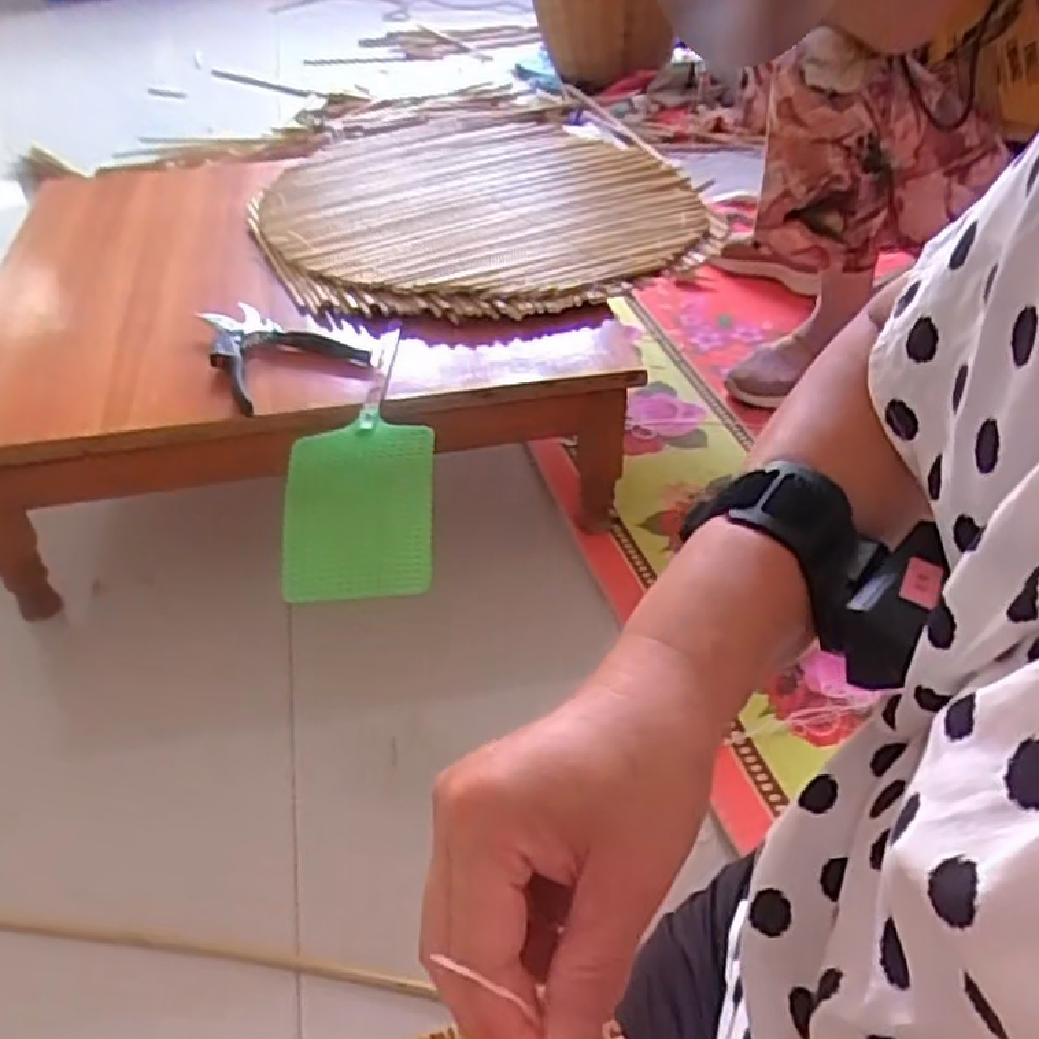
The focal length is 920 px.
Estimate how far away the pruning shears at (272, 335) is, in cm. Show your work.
Edge pixels: (236, 404), (372, 350)
Real size parallel to the image plane ≈ 15.0 cm
Apparent size = sqrt((372 - 236)^2 + (404 - 350)^2) = 146 px
Distance from the camera = focal length * real size / apparent size = 920 * 15.0 / 146 = 94.5 cm
